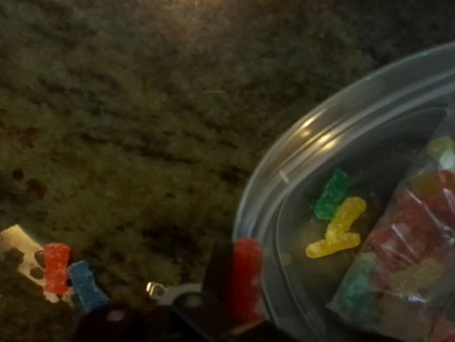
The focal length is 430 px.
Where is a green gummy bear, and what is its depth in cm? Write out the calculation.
Pixel: (332, 194)
Edges: (316, 219), (347, 174)
Size in pixels = √((347 − 316)² + (219 − 174)²) = 55 px
Physical size ≈ 2.9 cm
Distance = focal length × physical size ÷ size in pixels = 430 × 2.9 ÷ 55 = 22.7 cm
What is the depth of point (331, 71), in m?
0.228
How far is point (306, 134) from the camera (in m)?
0.150
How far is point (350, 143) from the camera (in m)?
0.147
